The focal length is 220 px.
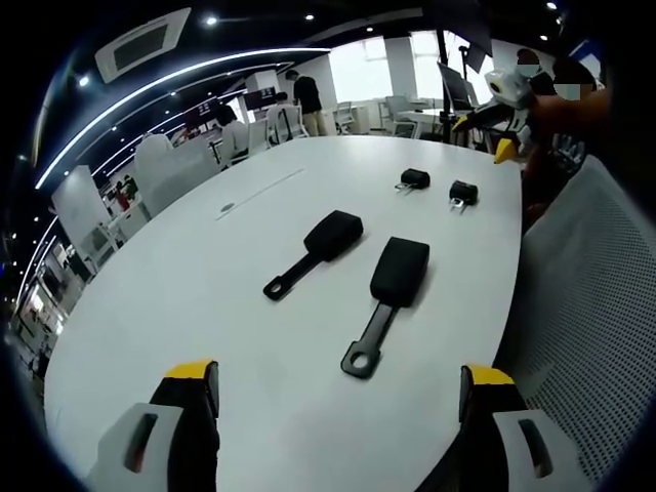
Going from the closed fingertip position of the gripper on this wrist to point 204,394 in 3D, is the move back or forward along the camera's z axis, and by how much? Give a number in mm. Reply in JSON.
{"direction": "back", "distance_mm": 52}

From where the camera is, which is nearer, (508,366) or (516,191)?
(508,366)

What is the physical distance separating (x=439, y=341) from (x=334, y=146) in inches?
29.35

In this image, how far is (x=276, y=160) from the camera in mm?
713

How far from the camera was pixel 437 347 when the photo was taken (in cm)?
17.0

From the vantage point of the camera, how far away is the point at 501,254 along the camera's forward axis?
0.230 m

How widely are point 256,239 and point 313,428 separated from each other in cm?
29.4

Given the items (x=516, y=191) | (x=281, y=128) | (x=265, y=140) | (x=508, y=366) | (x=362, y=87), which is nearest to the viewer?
(x=508, y=366)

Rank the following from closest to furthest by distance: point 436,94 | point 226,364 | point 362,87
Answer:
point 226,364 → point 436,94 → point 362,87

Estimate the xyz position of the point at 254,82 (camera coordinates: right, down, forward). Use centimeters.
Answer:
(-181.2, -394.7, 334.0)

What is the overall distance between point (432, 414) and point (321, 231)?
24.2cm

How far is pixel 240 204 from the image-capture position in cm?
47.2

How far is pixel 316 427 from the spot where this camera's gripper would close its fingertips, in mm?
83

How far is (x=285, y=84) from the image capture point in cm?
351.0

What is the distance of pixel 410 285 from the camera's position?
0.200 metres

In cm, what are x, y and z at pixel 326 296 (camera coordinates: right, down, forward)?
(-1.1, 4.0, 23.6)

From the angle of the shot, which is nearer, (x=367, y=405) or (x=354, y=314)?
(x=367, y=405)

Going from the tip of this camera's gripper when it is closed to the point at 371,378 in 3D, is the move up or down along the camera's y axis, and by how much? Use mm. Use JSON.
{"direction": "down", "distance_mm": 42}

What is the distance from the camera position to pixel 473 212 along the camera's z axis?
30.3 centimetres

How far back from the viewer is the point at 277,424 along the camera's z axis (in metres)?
0.141

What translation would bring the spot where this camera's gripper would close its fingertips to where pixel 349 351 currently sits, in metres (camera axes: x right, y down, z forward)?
(0.008, 0.022, 0.065)

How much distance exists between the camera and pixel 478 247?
9.73 inches

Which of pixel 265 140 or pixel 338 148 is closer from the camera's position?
pixel 338 148

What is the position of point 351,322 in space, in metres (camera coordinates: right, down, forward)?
(0.014, 0.061, 0.208)

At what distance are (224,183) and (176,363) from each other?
636 millimetres

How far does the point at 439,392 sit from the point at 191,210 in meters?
0.719

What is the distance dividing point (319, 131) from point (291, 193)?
3.035 m
